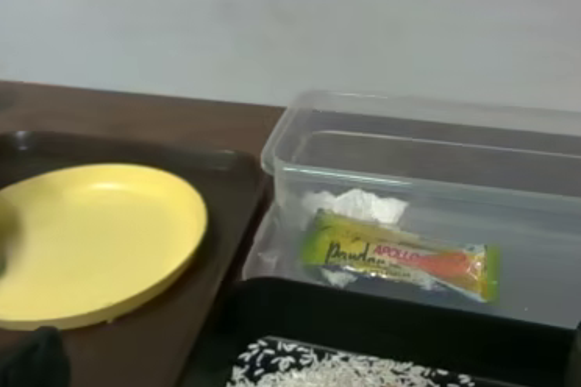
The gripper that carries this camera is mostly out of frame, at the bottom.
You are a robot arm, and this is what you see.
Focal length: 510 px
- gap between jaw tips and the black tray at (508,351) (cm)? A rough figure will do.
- Roughly 22cm.
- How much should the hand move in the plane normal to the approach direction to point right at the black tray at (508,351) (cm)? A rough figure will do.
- It's 11cm right and 13cm down in the gripper's frame.
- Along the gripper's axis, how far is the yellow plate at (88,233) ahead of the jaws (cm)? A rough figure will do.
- About 27cm, forward only.
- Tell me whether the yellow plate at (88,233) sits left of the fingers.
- yes
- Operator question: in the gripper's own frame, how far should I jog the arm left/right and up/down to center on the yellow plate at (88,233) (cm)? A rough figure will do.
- Go 17cm left and 12cm down.
